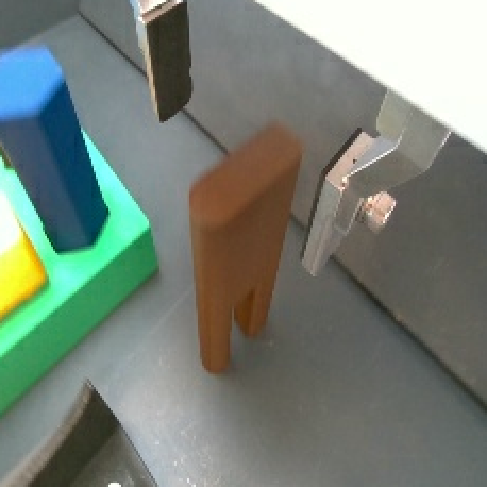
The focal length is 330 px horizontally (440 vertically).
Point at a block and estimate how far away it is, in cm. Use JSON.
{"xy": [239, 211], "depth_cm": 15.0}
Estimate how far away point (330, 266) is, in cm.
31.3
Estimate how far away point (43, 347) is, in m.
0.248
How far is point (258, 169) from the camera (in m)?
0.160
